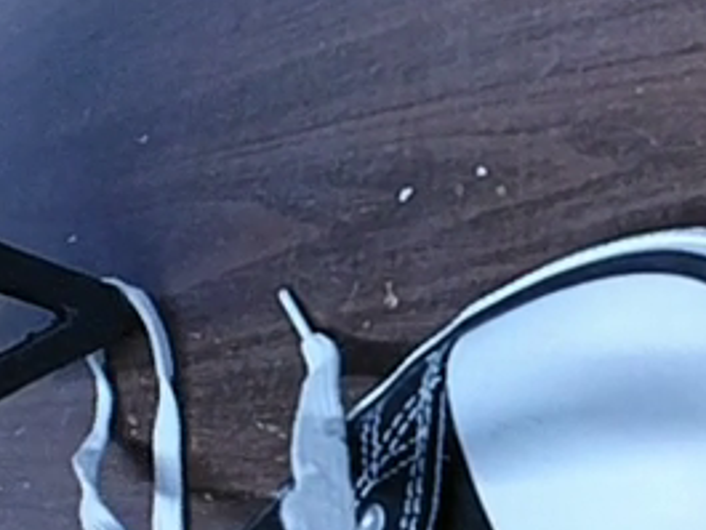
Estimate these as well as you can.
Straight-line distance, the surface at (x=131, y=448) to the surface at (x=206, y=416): 3.6 centimetres.
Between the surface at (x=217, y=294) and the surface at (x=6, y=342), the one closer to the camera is the surface at (x=217, y=294).
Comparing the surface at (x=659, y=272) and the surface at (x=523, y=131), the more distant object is the surface at (x=523, y=131).
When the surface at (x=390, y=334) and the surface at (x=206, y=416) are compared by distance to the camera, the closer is the surface at (x=390, y=334).
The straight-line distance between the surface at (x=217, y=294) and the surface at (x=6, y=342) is 13.3 centimetres.
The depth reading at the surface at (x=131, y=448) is 26.0 centimetres.
